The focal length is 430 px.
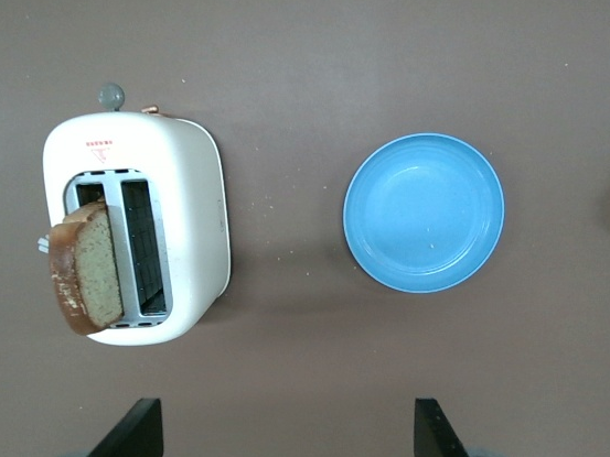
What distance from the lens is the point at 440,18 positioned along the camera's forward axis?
50.9 cm

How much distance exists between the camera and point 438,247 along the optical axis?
0.55 meters

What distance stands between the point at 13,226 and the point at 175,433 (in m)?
0.36

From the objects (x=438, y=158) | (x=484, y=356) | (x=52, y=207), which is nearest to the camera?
(x=52, y=207)

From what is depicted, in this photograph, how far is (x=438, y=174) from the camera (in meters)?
0.53

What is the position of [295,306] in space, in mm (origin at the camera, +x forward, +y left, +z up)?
(574, 13, -106)

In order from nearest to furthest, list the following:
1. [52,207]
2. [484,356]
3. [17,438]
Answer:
[52,207] → [484,356] → [17,438]

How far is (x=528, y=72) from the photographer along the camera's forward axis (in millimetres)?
515

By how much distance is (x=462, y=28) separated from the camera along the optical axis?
510mm

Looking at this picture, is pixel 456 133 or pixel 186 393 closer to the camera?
pixel 456 133

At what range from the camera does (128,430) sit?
125 millimetres

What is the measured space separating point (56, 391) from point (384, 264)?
1.633 ft

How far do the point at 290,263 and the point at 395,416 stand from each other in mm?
269

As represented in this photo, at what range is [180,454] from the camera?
61.8 cm

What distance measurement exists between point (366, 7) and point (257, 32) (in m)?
0.13

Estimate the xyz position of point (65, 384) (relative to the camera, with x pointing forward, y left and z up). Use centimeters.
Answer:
(60.5, 34.1, -22.4)

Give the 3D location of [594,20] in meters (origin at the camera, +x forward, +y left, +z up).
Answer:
(0.503, -0.343, 0.247)

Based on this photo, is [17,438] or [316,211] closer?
[316,211]

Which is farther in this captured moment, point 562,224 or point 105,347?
point 105,347

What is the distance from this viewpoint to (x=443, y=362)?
57.9 centimetres

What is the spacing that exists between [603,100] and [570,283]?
9.23 inches

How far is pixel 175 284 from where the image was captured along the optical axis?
1.318ft

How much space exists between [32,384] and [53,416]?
0.06m
